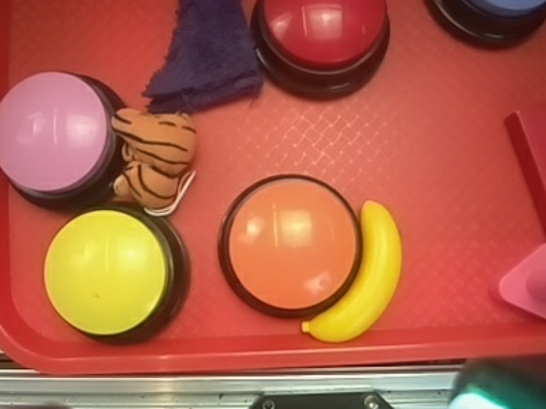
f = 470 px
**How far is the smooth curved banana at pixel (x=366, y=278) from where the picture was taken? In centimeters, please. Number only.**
27

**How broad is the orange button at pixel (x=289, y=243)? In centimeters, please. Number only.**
8

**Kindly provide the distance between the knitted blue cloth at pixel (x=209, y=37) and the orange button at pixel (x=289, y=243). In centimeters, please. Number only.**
14

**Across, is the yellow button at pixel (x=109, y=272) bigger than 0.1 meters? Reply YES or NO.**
NO

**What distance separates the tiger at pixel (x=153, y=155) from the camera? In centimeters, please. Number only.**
26

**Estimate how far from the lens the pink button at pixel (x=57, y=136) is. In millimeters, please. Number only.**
257

